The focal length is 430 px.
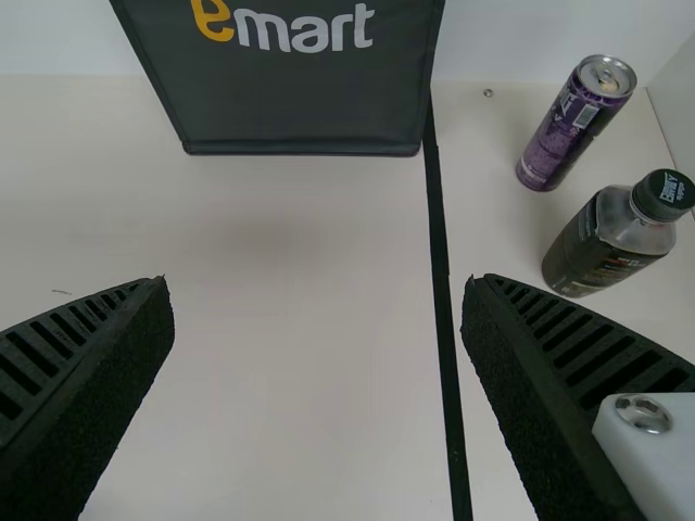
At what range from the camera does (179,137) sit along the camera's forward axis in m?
0.500

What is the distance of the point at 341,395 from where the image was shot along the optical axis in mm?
412

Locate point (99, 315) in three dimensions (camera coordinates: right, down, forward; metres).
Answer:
(-0.055, 0.012, 0.094)

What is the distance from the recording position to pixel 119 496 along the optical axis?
37.3 cm

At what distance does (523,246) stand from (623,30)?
30.4 cm

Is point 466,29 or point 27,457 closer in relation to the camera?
point 27,457

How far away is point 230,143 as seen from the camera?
0.513m

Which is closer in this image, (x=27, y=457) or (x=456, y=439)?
(x=27, y=457)

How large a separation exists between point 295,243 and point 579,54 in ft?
1.453

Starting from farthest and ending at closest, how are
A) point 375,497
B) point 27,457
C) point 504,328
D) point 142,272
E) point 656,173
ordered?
point 142,272 → point 375,497 → point 656,173 → point 504,328 → point 27,457

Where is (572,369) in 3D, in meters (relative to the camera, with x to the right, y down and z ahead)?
(0.041, 0.020, 0.076)

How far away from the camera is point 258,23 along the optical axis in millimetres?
350

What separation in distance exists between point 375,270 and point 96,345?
39.2 cm

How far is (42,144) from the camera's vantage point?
0.533 meters

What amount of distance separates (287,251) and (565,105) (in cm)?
31.8

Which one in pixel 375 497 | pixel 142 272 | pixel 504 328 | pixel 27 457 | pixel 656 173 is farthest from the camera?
pixel 142 272

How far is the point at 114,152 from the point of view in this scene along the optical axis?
53.0cm

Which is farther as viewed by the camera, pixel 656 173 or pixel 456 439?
pixel 456 439

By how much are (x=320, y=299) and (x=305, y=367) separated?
0.240 feet

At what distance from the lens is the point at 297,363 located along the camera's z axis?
1.394ft

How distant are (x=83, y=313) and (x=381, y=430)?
1.159 feet

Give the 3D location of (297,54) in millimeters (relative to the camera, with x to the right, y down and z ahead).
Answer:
(-46, -185, 383)

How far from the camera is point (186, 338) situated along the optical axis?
433mm
